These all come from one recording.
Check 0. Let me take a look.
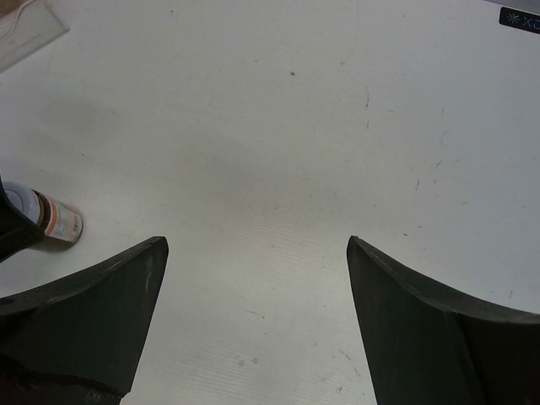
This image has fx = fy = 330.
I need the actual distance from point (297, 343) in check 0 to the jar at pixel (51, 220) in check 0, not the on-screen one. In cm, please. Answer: 29.9
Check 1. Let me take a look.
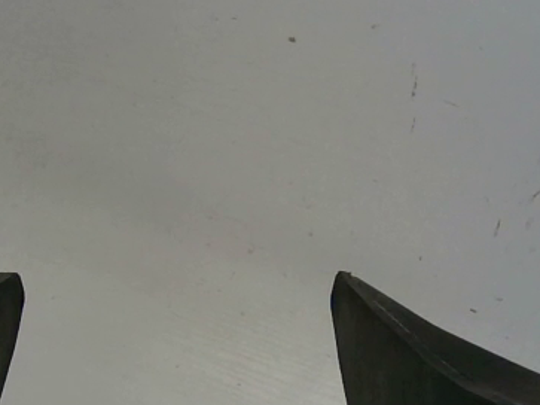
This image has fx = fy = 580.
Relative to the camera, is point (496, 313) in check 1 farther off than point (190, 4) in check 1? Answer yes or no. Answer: No.
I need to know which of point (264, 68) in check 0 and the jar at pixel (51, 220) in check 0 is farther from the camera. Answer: point (264, 68) in check 0
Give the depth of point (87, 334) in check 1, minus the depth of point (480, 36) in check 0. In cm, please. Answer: -8.3
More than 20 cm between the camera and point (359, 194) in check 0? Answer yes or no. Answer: Yes.
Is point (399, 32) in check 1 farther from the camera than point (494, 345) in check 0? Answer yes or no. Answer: Yes.
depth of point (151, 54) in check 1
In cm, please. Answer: 50.3
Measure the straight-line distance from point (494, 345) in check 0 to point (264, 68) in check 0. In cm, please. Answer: 47.1
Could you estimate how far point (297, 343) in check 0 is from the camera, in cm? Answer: 37.7
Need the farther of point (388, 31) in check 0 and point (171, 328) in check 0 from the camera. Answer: point (388, 31) in check 0
